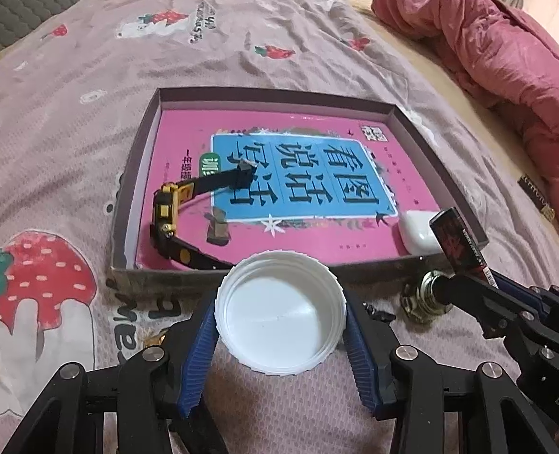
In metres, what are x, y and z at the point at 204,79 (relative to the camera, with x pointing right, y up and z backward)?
(-0.103, 0.200, -0.358)

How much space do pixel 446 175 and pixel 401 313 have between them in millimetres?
159

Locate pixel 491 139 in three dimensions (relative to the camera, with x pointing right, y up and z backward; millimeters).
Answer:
(442, 180, -482)

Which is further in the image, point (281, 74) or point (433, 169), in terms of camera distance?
point (281, 74)

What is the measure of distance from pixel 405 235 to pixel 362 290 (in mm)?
60

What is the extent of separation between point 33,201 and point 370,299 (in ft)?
0.980

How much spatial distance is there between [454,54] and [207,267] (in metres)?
0.921

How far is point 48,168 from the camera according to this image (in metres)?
0.214

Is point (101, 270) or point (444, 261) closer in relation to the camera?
point (101, 270)

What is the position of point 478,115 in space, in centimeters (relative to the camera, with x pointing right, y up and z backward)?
(47.2, 26.3, -54.8)

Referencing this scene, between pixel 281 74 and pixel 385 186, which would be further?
pixel 281 74

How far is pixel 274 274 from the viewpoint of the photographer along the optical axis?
122 millimetres

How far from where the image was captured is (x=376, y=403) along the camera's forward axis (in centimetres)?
6.4

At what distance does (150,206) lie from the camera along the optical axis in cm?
21.7

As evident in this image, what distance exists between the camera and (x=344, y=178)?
0.916 feet

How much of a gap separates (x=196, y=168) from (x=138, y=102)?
14.1 centimetres

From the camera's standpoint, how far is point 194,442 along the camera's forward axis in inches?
5.06

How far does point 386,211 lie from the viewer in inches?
10.31

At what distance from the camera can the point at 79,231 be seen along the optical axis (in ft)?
0.639

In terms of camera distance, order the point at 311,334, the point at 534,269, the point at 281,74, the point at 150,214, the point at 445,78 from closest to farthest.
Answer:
the point at 311,334, the point at 150,214, the point at 534,269, the point at 281,74, the point at 445,78

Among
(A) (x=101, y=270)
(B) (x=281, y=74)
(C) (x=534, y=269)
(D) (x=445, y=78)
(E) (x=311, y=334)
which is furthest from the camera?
(D) (x=445, y=78)

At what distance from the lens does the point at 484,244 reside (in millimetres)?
220

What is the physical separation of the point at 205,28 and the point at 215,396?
0.581 m
